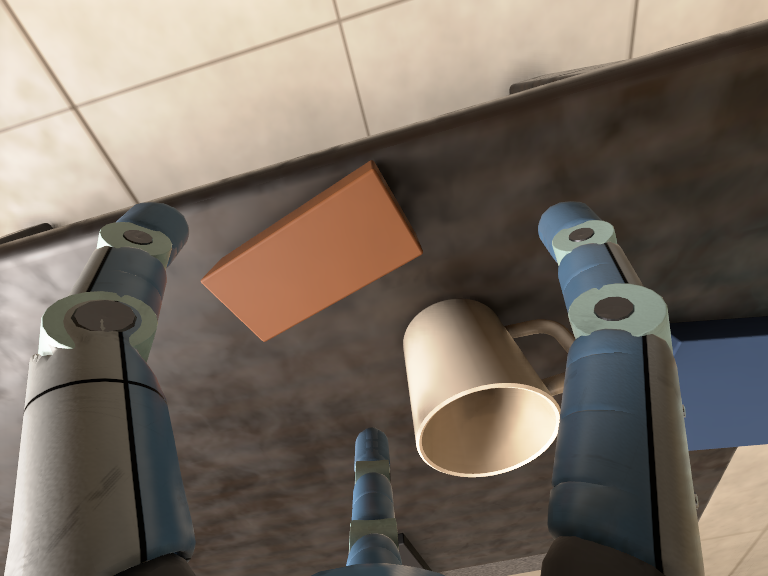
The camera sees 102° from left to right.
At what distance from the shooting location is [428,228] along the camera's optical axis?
22.5 centimetres

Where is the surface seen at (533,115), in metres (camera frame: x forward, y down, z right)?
(0.193, -0.106, 0.092)

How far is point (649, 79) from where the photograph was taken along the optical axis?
0.187 m

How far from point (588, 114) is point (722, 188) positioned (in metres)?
0.123

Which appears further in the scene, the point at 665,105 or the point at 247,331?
the point at 247,331

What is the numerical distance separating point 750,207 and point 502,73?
485mm

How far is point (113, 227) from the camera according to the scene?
86 millimetres

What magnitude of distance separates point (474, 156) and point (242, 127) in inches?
21.99

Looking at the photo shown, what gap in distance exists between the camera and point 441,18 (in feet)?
1.749

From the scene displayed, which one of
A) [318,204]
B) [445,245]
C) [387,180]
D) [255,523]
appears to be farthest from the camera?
[255,523]

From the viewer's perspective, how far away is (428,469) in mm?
375

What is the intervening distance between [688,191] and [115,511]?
1.064ft

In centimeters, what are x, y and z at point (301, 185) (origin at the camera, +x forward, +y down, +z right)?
(20.5, -6.7, -5.4)

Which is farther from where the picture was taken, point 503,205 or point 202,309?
point 202,309

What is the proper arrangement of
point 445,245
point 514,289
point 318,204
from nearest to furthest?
point 318,204, point 445,245, point 514,289

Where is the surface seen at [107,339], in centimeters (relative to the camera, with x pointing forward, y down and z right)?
(5.9, 1.0, -5.2)

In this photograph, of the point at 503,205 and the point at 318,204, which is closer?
the point at 318,204

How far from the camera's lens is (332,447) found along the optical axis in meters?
0.344

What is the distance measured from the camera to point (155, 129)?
0.590 m

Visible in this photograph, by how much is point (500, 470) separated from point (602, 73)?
0.261m

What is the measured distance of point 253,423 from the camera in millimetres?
317

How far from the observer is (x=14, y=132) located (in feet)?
1.903

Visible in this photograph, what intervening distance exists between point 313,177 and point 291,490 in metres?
0.370
